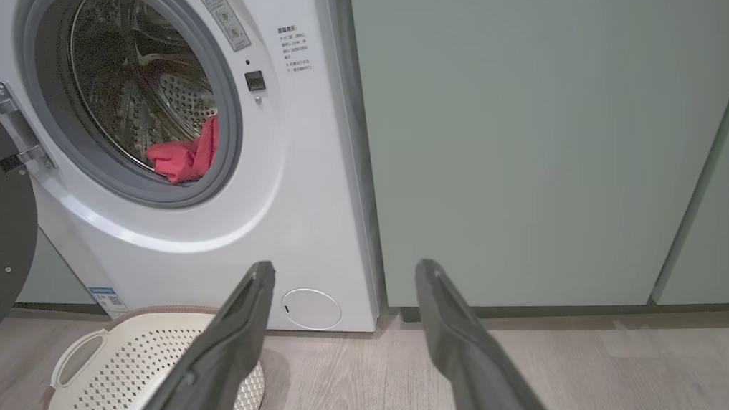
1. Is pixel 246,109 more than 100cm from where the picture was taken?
no
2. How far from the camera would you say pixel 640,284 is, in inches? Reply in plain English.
Pixel 640,284 lies at roughly 22.4in from the camera.
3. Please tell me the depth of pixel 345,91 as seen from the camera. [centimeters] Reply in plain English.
The estimated depth of pixel 345,91 from the camera is 46.8cm.
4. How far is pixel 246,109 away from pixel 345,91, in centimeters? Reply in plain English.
Measured in 3D, the distance from pixel 246,109 to pixel 345,91 is 14.2cm.
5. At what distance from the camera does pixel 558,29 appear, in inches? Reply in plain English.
Along the camera's viewing axis, pixel 558,29 is 16.3in out.
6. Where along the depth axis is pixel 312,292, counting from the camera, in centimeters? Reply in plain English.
The distance between the lens and pixel 312,292 is 63.5cm.
